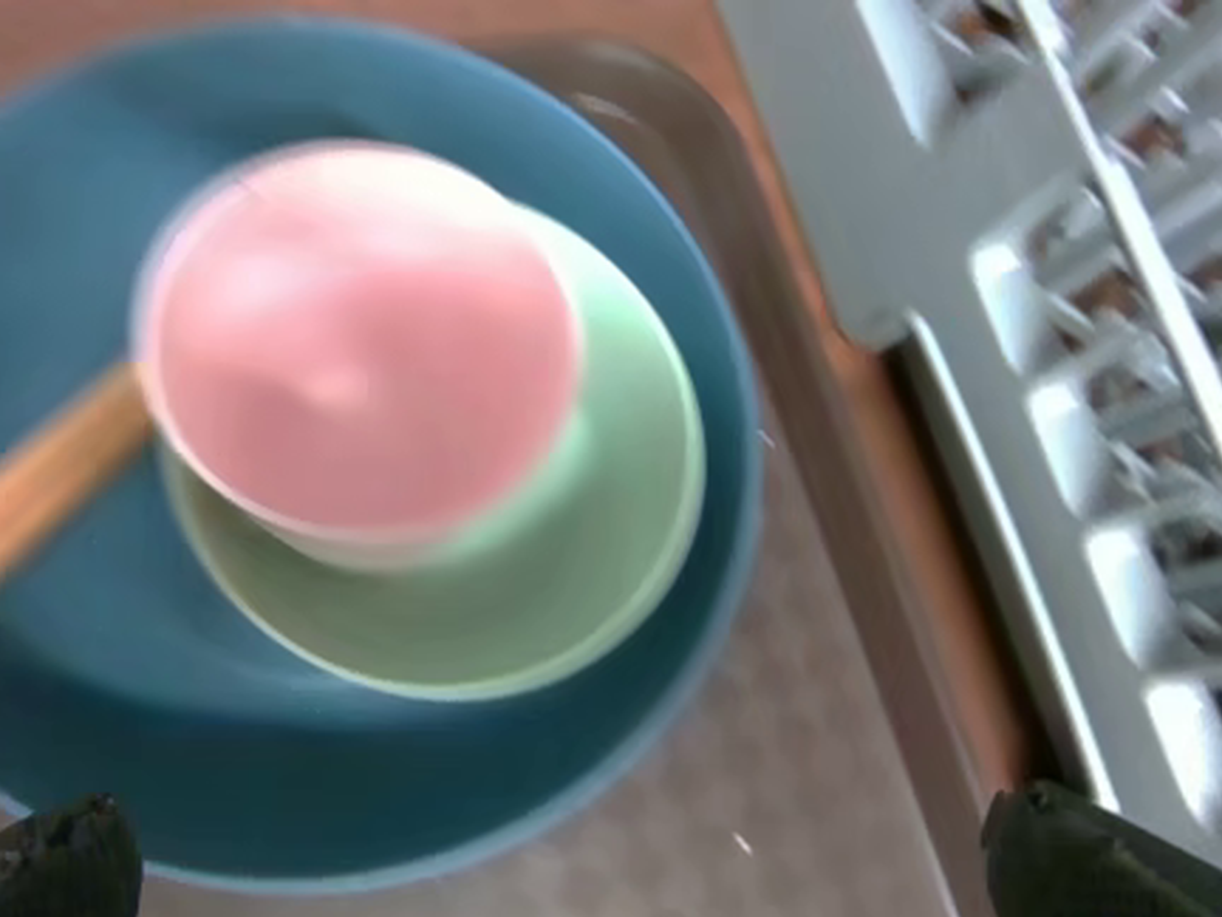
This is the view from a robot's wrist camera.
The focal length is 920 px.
Q: Which way, left or right, should you tell someone standing in front of the camera and facing it to turn so the pink cup located at <357, 324> is straight ahead?
A: right B: left
A: A
Q: To hold on to the pink cup located at <357, 324> for as long as possible while panning, which way should the camera go, right or left?
A: right B: left
A: B
